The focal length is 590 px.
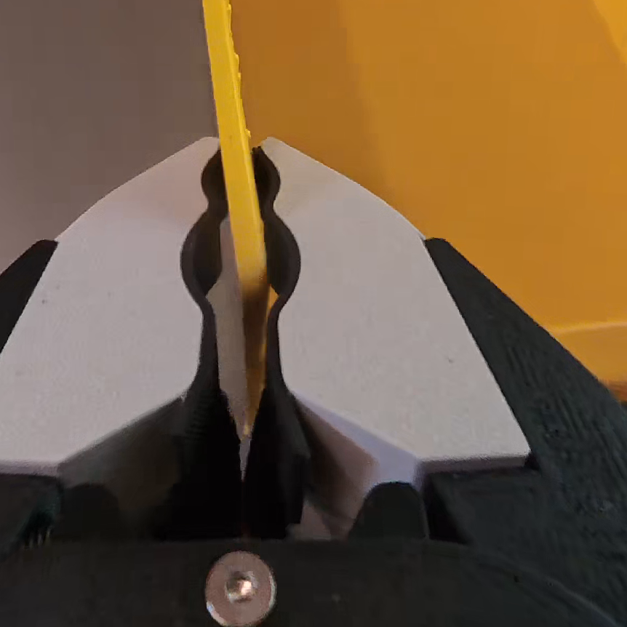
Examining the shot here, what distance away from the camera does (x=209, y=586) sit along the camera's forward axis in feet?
0.18

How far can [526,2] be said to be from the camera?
10.36 inches

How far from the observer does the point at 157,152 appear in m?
0.21

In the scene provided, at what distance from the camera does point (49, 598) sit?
0.174ft

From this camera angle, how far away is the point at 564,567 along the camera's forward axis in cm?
6.4

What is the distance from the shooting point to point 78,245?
90 millimetres
